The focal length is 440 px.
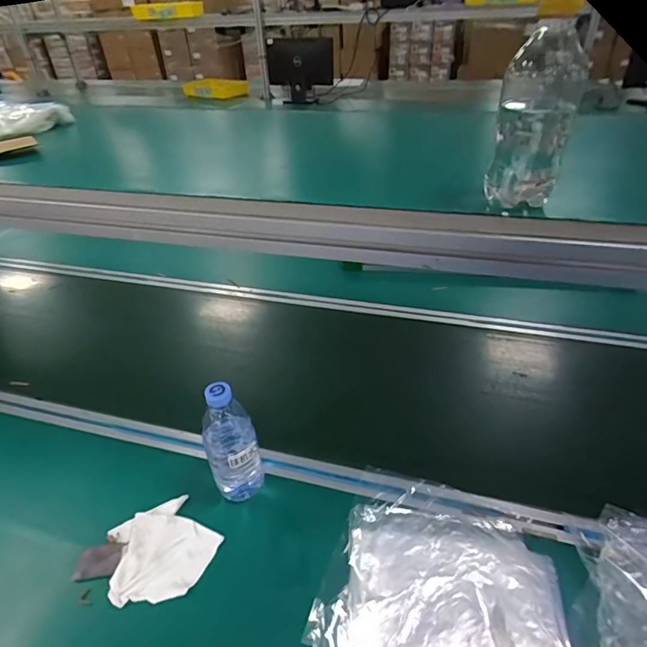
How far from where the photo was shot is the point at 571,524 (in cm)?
59.2

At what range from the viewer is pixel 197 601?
527 millimetres

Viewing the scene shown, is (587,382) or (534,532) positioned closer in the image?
(534,532)

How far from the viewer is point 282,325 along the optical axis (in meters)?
1.044

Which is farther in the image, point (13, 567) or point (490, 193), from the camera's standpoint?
point (13, 567)

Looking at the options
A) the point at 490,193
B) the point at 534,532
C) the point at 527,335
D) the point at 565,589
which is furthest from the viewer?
the point at 527,335

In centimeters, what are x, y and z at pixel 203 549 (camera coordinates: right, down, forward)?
(-15.7, 29.6, 58.0)

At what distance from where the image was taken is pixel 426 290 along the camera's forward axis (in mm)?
1118

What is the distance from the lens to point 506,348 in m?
0.957

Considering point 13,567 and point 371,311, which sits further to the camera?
point 371,311

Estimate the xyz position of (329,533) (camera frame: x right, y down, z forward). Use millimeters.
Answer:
(8, 281, 593)

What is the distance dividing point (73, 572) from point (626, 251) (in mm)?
714

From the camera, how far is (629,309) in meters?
0.803

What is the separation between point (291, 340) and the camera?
1.047m

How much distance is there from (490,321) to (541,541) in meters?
0.530

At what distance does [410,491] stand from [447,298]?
0.559 metres

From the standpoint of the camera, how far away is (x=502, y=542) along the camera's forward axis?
1.885ft

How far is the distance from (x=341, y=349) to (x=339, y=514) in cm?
45.5

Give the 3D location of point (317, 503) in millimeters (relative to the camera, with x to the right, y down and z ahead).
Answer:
(-9, 255, 629)

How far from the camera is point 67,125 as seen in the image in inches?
31.26

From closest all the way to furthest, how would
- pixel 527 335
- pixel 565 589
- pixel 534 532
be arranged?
pixel 565 589
pixel 534 532
pixel 527 335

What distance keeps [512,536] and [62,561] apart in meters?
0.589

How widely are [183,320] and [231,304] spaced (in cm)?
14.5
